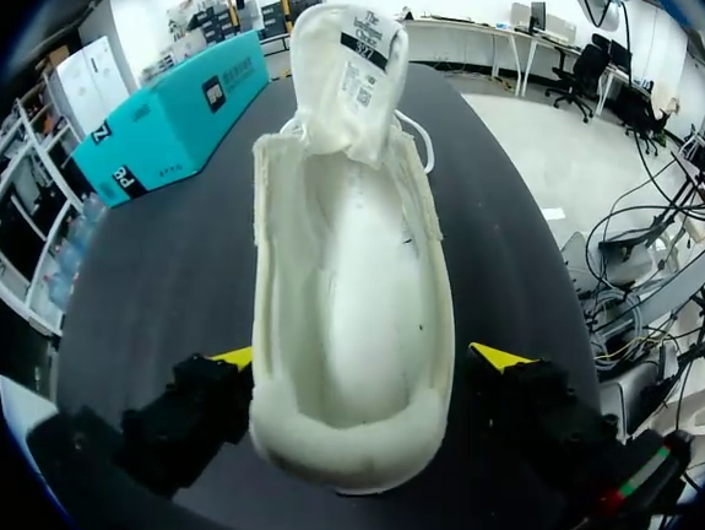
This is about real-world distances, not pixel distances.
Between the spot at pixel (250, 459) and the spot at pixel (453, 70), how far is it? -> 348.6 cm
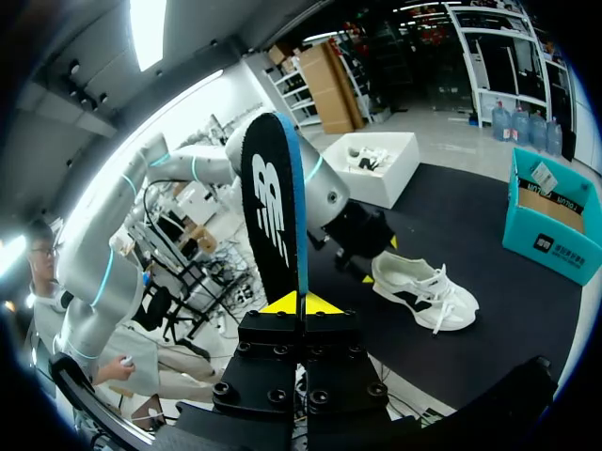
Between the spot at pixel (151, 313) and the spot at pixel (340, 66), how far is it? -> 442.6 cm
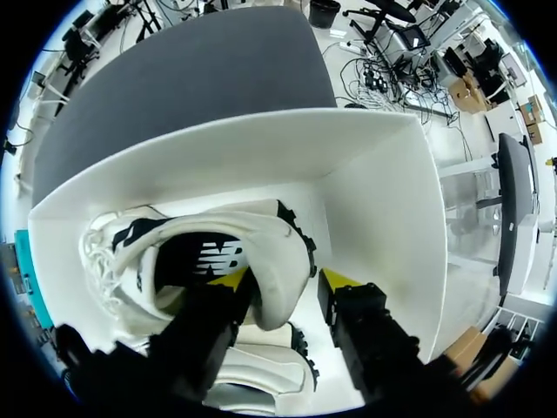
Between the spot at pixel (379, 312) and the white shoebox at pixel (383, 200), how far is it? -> 5.7 cm
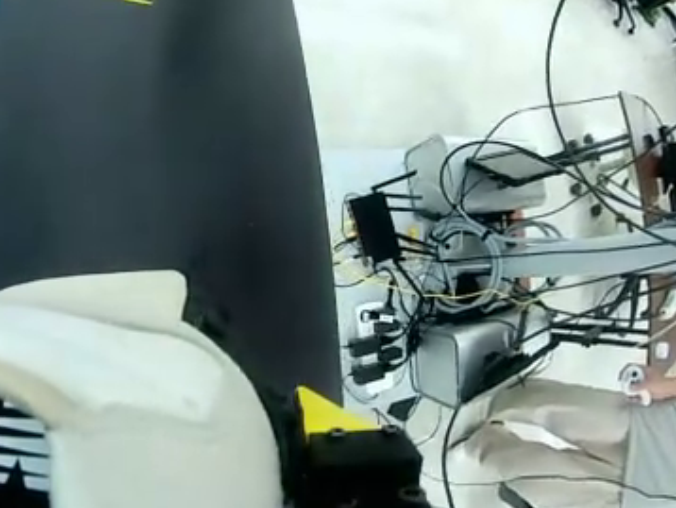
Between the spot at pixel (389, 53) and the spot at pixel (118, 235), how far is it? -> 136.6 cm
